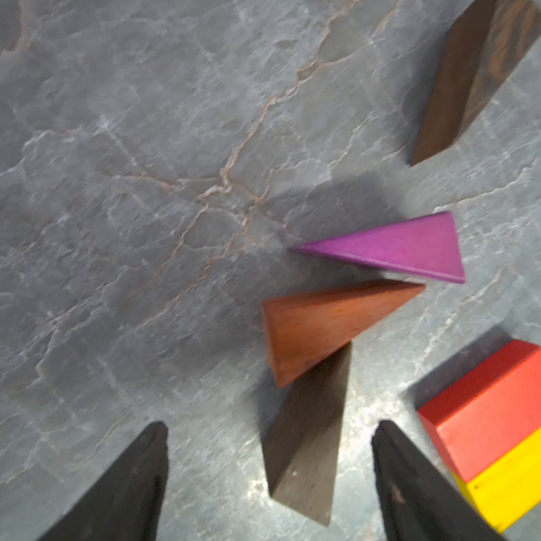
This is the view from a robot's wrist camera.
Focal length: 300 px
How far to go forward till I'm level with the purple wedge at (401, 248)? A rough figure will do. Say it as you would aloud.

Four centimetres

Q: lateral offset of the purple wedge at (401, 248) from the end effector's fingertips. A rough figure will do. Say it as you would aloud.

Right five centimetres

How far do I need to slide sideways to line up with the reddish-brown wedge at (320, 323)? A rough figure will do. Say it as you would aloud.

Right two centimetres

